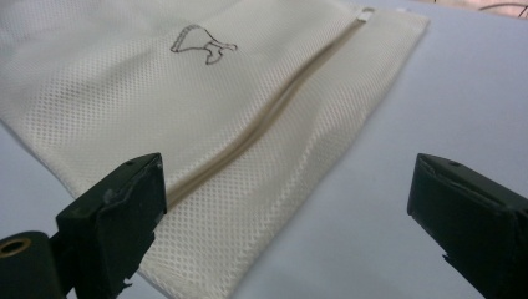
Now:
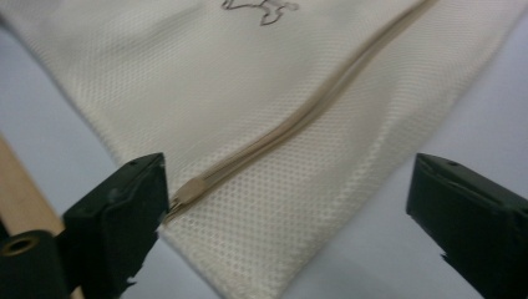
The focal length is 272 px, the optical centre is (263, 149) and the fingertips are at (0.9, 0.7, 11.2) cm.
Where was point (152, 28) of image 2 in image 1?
[105, 73]
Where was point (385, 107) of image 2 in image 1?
[311, 125]
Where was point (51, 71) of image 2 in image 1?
[5, 119]
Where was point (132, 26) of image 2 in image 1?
[86, 73]
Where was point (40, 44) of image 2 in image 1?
out of view
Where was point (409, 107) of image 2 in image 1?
[330, 124]
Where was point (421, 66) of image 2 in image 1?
[338, 90]
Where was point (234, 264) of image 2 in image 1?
[189, 274]
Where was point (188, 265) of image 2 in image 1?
[147, 281]
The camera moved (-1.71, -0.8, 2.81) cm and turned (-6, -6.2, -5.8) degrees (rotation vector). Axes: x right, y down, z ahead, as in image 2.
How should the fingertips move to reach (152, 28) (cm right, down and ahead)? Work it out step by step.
Same point in image 1: (105, 73)
Lens distortion: small
Without the rotation = (105, 73) rotated by (6, 6.2, 5.8) degrees = (147, 32)
Parallax in x = 147 − 152 = -5 px, too small to triangulate
Depth by eye ≈ 23.8 cm
Right of the camera = (x − centre x) × depth / focal length = (152 − 263) × 23.8 / 272 = -9.7 cm
Down from the camera = (y − centre y) × depth / focal length = (28 − 149) × 23.8 / 272 = -10.6 cm
From the fingertips = (right, down, depth) − fingertips = (-9.7, -10.6, 23.8) − (0.9, 0.7, 11.2) = (-10.6, -11.3, 12.6) cm
Would the fingertips close on that exact spot? no
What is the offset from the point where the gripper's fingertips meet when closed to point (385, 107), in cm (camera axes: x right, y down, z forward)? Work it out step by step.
Same point in image 1: (311, 125)
Lens distortion: small
Without the rotation = (311, 125) rotated by (6, 6.2, 5.8) degrees = (347, 102)
Parallax in x = 347 − 385 = -38 px
Pixels from centre = 347 − 263 = 84 px
Depth = (focal length × move right − pixels from centre × move ahead) / parallax = (272 × (-1.71) − 84 × 2.81) / (-38) = (-465.12 − 236.04) / (-38) = -701.16 / (-38) = 18.5 cm
Right of the camera = (x − centre x) × depth / focal length = (385 − 263) × 18.5 / 272 = 8.3 cm
Down from the camera = (y − centre y) × depth / focal length = (107 − 149) × 18.5 / 272 = -2.9 cm
From the fingertips = (right, down, depth) − fingertips = (8.3, -2.9, 18.5) − (0.9, 0.7, 11.2) = (7.4, -3.6, 7.3) cm
Would the fingertips close on that exact spot? no
